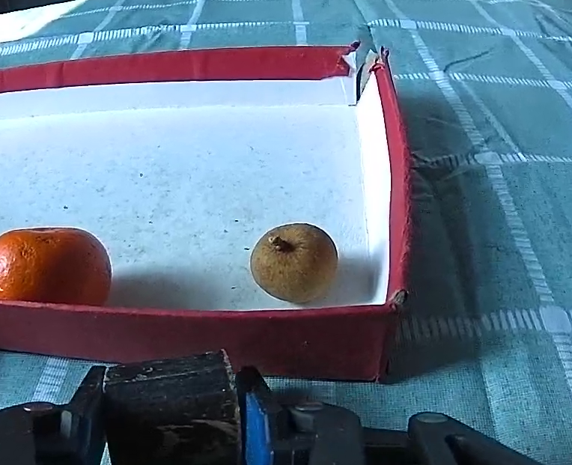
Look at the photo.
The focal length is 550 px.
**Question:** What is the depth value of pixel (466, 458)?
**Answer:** 82 millimeters.

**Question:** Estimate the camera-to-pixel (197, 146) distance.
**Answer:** 281 millimeters.

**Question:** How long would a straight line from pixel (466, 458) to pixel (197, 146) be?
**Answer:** 227 millimeters.

